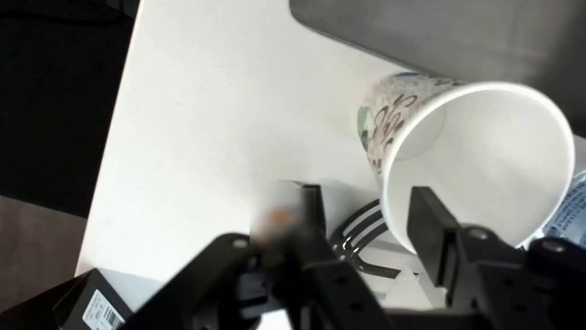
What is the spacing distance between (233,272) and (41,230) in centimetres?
144.6

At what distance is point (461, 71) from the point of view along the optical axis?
0.466m

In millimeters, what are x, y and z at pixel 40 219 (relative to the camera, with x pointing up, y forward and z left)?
(-167, 1307, 773)

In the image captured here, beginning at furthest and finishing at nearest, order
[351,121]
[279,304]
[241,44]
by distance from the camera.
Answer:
[351,121] → [241,44] → [279,304]

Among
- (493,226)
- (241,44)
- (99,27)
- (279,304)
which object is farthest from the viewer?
(99,27)

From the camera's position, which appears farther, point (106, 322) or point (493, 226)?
point (106, 322)

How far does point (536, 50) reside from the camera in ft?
1.532

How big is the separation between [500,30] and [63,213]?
1.281 metres

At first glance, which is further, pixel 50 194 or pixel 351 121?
pixel 50 194

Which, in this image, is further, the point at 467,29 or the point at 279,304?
the point at 467,29

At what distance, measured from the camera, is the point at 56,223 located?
51.76 inches

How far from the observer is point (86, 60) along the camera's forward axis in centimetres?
110.4

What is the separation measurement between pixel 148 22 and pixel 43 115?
1.068m

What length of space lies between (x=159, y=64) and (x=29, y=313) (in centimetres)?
20.0

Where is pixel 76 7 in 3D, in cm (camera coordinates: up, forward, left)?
(38.6, 105.3, 53.1)

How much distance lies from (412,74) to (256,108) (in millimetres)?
101

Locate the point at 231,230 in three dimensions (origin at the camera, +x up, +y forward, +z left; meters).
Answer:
(-0.049, 0.320, 0.046)

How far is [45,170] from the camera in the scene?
4.021 feet

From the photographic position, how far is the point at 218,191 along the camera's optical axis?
1.010ft

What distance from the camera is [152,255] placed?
323 mm

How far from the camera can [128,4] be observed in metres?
0.962

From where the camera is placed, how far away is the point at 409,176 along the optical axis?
289 mm

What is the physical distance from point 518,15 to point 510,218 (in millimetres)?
323
